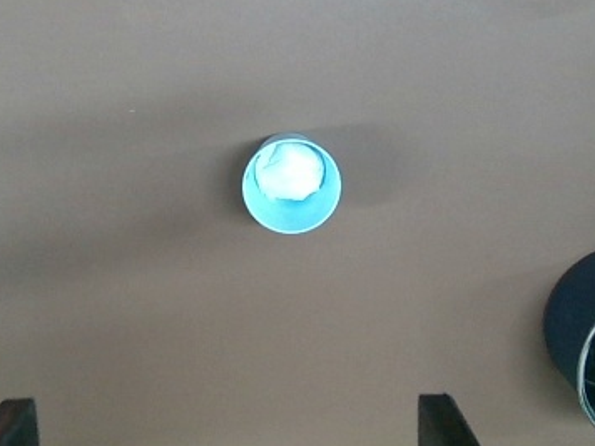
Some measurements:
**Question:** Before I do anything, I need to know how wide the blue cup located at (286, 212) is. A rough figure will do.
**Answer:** Approx. 3 inches

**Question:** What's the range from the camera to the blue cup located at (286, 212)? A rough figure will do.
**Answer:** Approx. 22 inches

